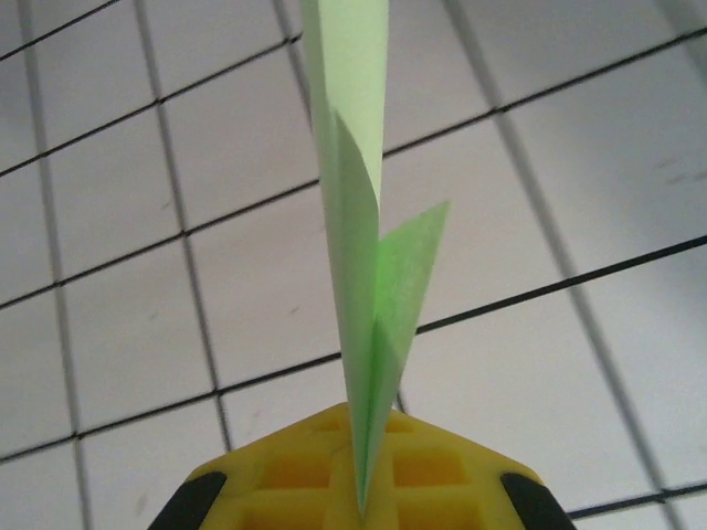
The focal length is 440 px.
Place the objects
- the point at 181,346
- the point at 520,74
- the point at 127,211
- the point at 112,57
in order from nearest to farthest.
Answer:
the point at 520,74 < the point at 181,346 < the point at 127,211 < the point at 112,57

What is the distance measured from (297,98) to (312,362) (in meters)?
0.161

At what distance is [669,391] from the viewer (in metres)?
0.196

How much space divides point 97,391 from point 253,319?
0.113 m

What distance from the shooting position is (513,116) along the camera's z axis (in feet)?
0.774

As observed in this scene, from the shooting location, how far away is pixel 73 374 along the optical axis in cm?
27.7

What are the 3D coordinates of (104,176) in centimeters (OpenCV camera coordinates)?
(-17.0, -6.3, 29.8)

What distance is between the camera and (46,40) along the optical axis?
33.6 cm

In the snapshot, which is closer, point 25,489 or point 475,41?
point 475,41

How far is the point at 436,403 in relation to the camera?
0.220 meters

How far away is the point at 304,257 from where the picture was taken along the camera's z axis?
0.825 feet

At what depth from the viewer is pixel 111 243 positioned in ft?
0.942

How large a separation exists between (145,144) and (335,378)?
20.3cm

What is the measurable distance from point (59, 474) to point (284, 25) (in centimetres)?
31.6

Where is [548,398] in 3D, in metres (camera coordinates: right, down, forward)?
(0.094, 0.063, 0.208)

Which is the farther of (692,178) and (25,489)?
(25,489)

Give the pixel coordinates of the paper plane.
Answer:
(356,254)

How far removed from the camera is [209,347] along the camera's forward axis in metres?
0.256
